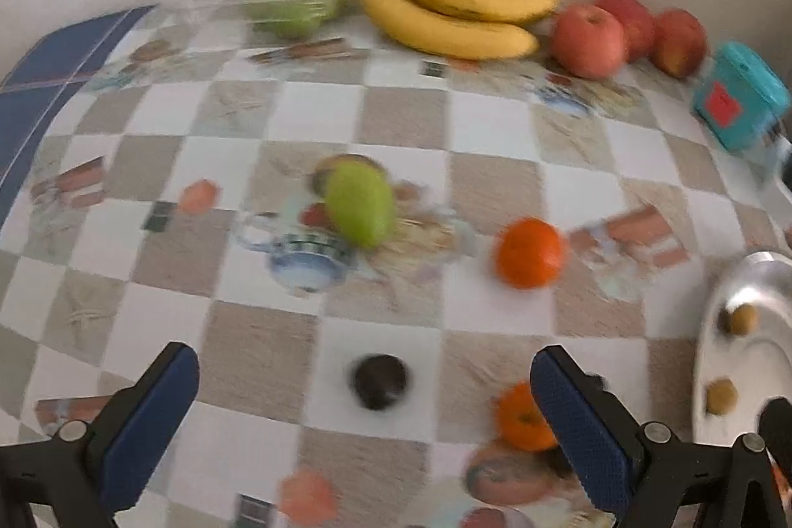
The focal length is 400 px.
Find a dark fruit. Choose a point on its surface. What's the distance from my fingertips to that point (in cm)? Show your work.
Where the fingertips would meet: at (360, 332), depth: about 13.1 cm
Dark fruit: at (379, 381), depth: about 17.7 cm
Ahead = object depth - fingertip depth = 17.7 - 13.1 = 4.6 cm
Right of the fingertips: about 0.9 cm
Down from the fingertips: about 3.6 cm
Straight-line distance = sqrt(ahead^2 + right^2 + down^2) = sqrt(4.6^2 + 0.9^2 + 3.6^2) = 5.9 cm
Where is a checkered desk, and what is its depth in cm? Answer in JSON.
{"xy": [400, 109], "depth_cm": 29.0}
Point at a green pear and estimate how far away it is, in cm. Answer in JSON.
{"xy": [359, 205], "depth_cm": 21.4}
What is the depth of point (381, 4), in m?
0.309
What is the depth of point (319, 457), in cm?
17.7
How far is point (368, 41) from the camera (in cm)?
34.3
